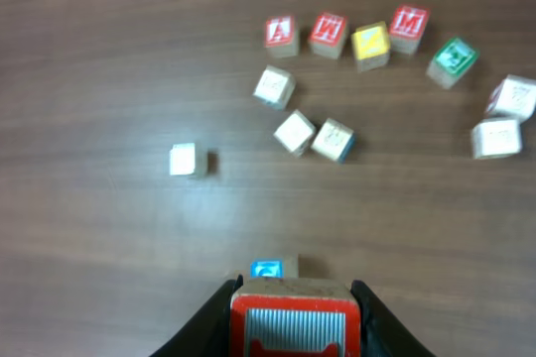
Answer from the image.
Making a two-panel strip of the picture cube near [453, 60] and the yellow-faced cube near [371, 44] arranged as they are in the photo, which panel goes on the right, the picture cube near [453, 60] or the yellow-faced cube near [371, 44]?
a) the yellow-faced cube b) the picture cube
b) the picture cube
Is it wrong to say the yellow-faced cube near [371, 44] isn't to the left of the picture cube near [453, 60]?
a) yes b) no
a) yes
